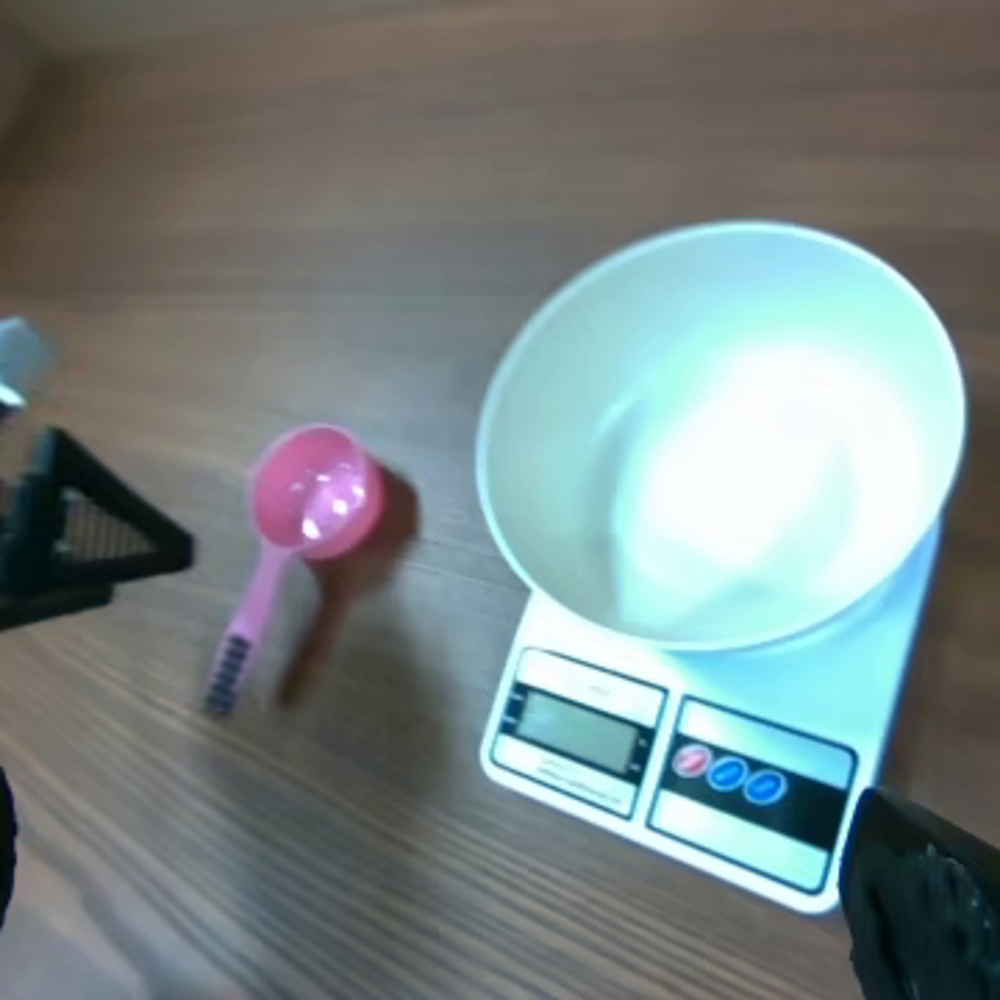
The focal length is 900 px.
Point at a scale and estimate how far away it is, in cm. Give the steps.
Pixel: (706, 751)
Opposite edges: (525, 612), (891, 727)
Size in the image = sqrt((891 - 525)^2 + (727 - 612)^2) = 384 px
Real size ≈ 15.2 cm
Depth = focal length * real size / size in the image = 900 * 15.2 / 384 = 35.6 cm
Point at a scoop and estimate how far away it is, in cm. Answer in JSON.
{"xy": [318, 481], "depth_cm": 51.2}
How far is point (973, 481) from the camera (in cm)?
36.7
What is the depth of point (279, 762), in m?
0.46
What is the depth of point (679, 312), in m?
0.37
